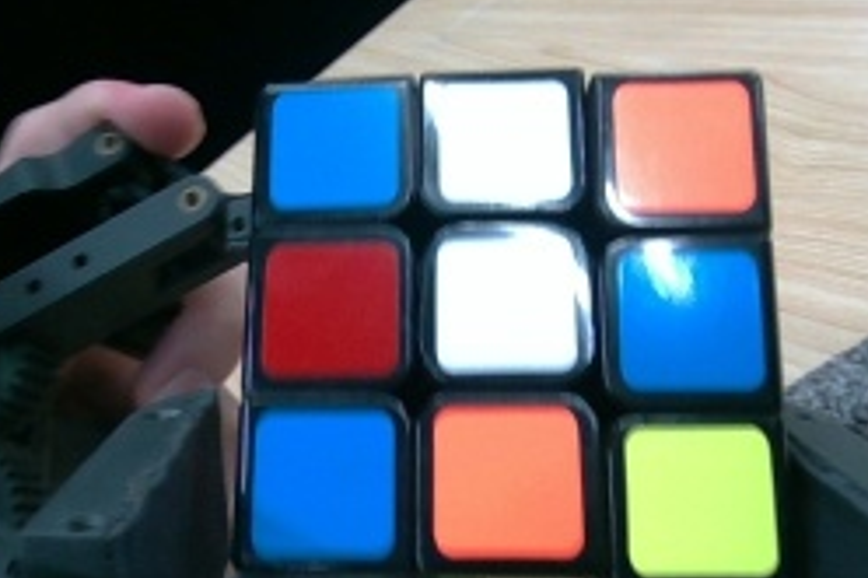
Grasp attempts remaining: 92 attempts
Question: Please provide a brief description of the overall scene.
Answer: A puzzle cube with blue, white, orange, red and yellow-green squares fills much of the view. Dark gripper parts are visible at the sides, and part of a hand appears on the left. A light surface with a wood-grain pattern lies behind the cube.

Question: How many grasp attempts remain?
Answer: There are 92 grasp attempts remaining.

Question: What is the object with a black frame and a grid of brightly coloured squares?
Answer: A Rubik's cube.

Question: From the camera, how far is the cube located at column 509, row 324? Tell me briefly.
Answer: The cube located at column 509, row 324 sits about 7.8 cm away.

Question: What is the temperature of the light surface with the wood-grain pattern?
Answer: Its temperature cannot be determined from the photo.

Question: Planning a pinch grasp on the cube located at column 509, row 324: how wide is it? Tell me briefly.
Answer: Just about 1.6 cm.

